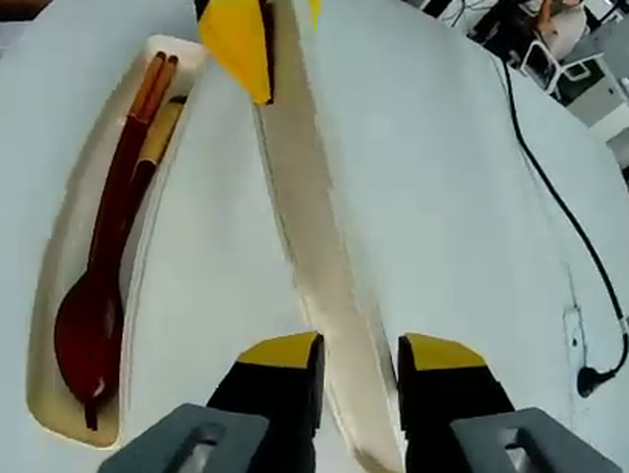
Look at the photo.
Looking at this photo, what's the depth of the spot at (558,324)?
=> The depth is 262 millimetres.
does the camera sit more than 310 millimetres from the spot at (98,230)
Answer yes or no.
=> No
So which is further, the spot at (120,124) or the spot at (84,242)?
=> I'd go with the spot at (120,124).
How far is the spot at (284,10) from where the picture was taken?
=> 100 millimetres, roughly.
